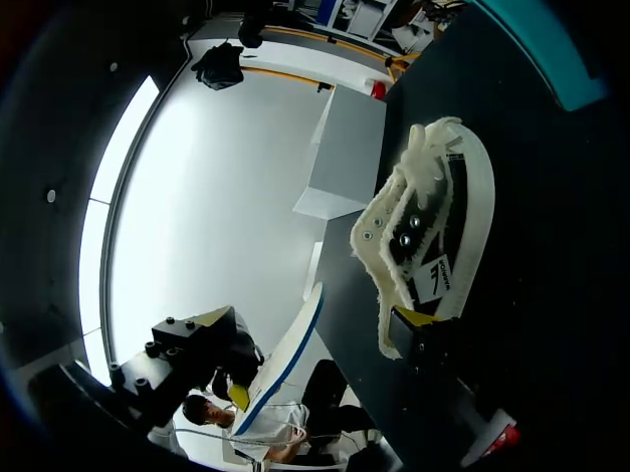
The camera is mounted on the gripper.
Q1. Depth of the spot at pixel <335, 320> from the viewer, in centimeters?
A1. about 47.7 cm

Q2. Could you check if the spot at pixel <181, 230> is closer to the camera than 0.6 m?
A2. no

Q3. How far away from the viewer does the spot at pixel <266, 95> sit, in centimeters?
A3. about 163.8 cm

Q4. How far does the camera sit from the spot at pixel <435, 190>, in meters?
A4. about 0.155 m

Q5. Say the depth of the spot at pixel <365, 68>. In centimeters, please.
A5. about 159.3 cm

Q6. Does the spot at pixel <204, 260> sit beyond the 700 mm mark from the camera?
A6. yes

